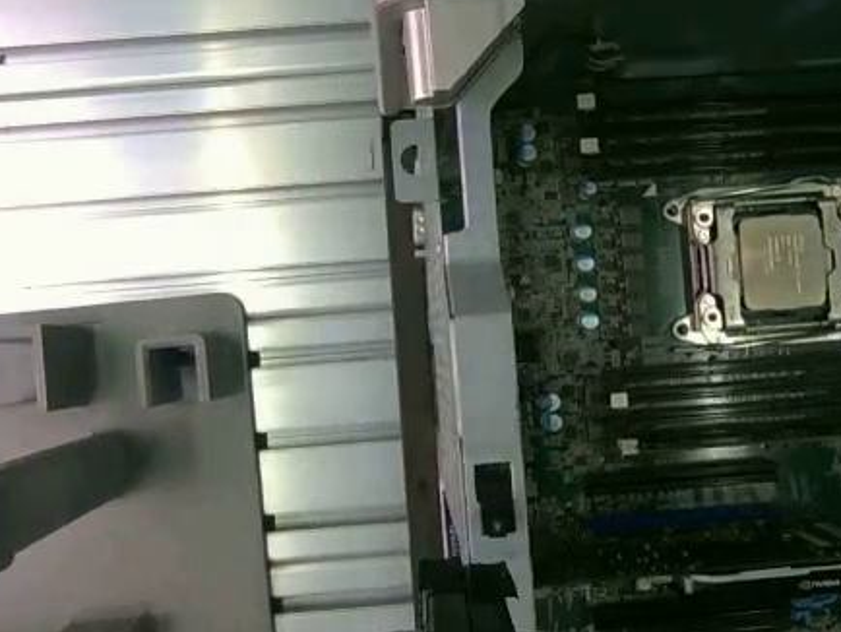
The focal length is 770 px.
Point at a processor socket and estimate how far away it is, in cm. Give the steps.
Location: (778, 252)
Edge pixels: (769, 187), (781, 340)
Apparent size = sqrt((781 - 769)**2 + (340 - 187)**2) = 153 px
Actual size ~ 7.2 cm
Distance from the camera = focal length * actual size / apparent size = 770 * 7.2 / 153 = 36.2 cm
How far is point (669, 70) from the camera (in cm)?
36.0
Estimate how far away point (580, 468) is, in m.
0.355
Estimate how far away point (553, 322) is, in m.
0.358
